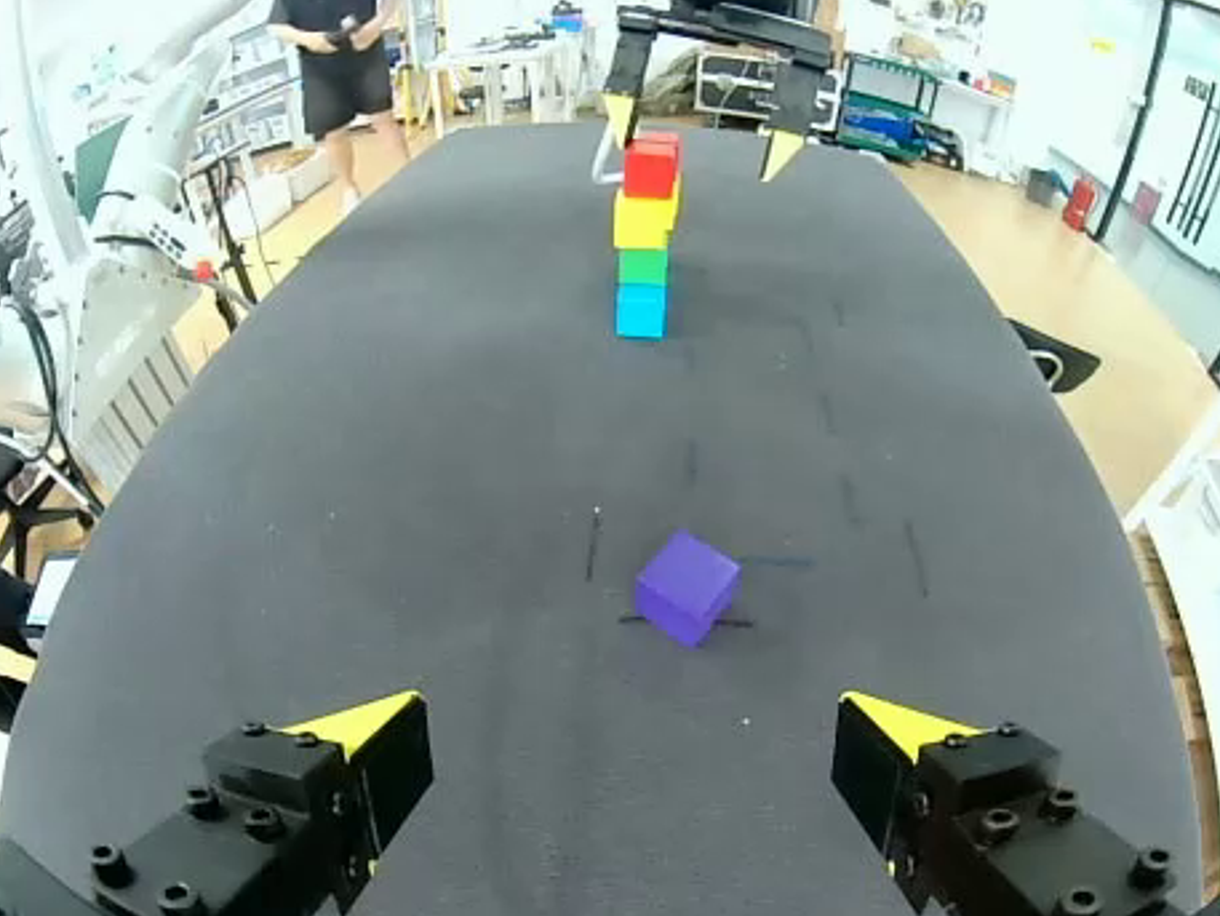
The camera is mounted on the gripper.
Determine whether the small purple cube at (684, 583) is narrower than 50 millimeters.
Yes.
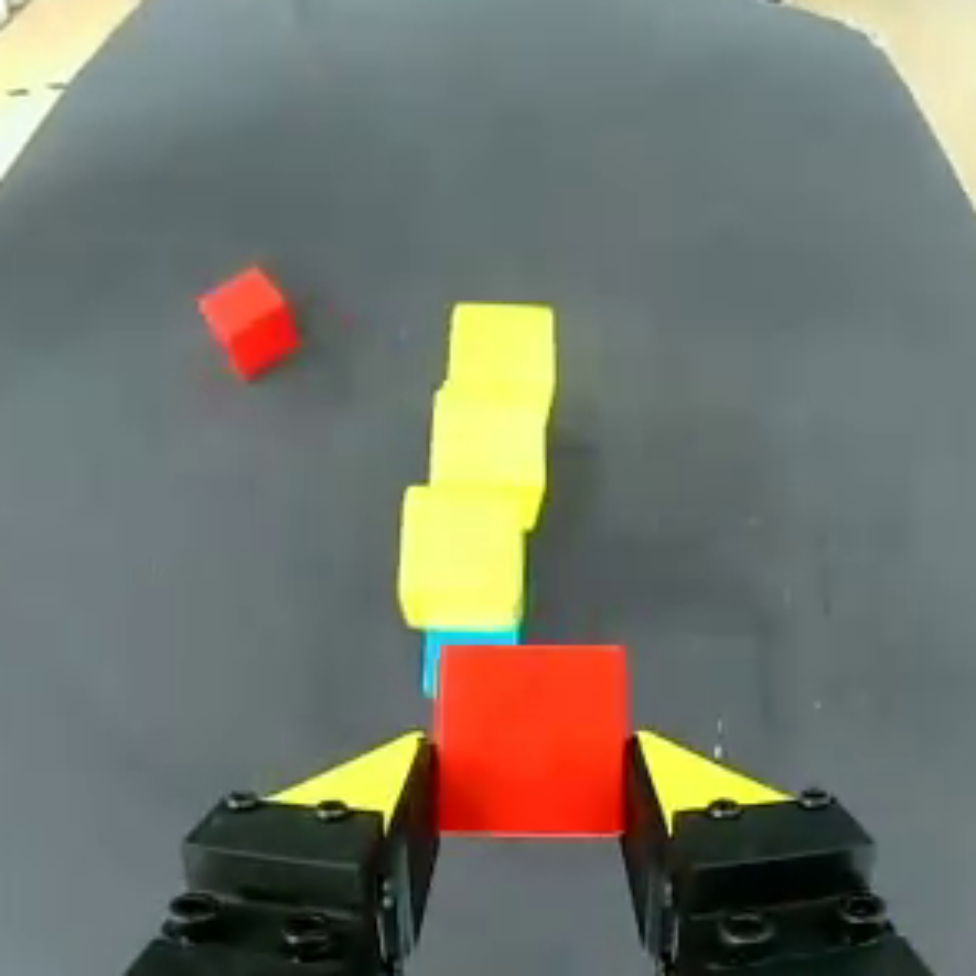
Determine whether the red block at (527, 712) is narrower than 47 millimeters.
Yes.
